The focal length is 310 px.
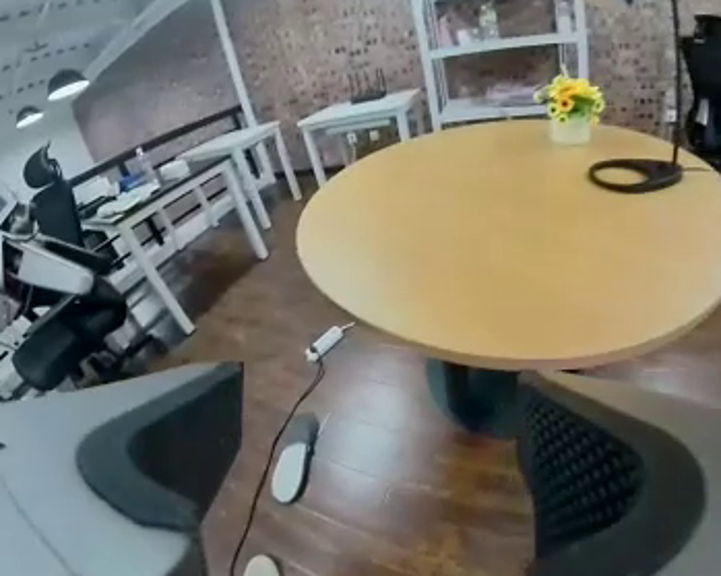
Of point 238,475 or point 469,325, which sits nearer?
point 469,325

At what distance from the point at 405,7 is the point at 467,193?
8.994 feet

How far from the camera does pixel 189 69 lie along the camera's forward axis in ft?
11.386

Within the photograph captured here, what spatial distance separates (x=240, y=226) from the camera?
3.103 meters

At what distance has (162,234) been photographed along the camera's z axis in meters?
3.137

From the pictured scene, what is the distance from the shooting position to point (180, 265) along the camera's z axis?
276.6 cm

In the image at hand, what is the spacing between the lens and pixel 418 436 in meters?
1.160

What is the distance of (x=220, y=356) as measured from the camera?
1.745 m

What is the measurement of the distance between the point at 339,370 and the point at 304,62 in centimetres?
325.7

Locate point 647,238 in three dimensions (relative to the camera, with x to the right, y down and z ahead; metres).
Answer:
(0.501, -0.060, 0.418)

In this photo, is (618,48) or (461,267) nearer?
(461,267)

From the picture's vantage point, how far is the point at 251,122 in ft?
11.997

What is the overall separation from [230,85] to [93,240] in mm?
2598

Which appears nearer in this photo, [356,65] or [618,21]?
[618,21]

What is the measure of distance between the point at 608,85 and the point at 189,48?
5187mm

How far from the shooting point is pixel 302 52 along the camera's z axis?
279.9 cm

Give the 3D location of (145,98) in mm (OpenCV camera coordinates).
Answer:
(-3876, -3123, 4161)
